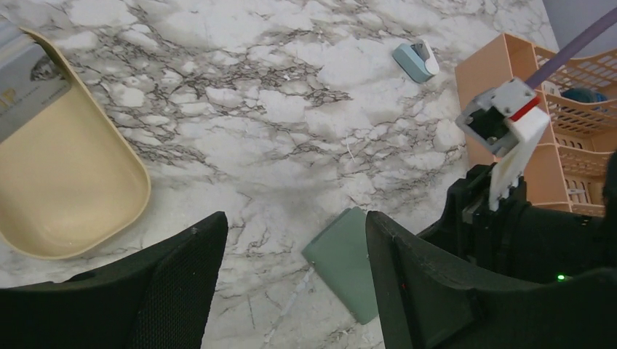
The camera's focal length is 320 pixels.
Please compute the straight-line distance between the grey credit card located at (25, 87) and the point at (428, 238). No need to be exact. 35 cm
What's the depth of the tan dish located at (80, 197) in this frame? No need to be exact. 27 cm
Now find how far the point at (535, 270) is from the tan dish located at (80, 197). No need to be exact. 35 cm
How far from the point at (320, 321) is the point at (193, 83)? No need to be exact. 29 cm
